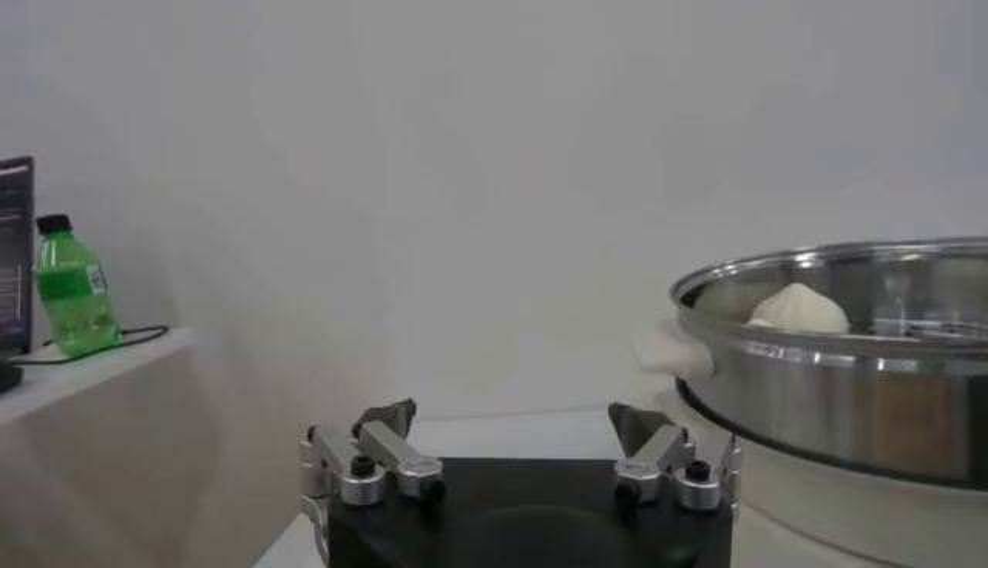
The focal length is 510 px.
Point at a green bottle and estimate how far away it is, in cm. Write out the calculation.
Position in the image: (71, 287)
Edge pixels: (49, 215), (92, 350)
Size in pixels = sqrt((92 - 49)^2 + (350 - 215)^2) = 142 px
Real size ≈ 16.6 cm
Distance = focal length * real size / size in pixels = 510 * 16.6 / 142 = 59.6 cm
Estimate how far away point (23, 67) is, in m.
0.760
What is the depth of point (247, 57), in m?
0.695
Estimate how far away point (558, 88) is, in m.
0.633
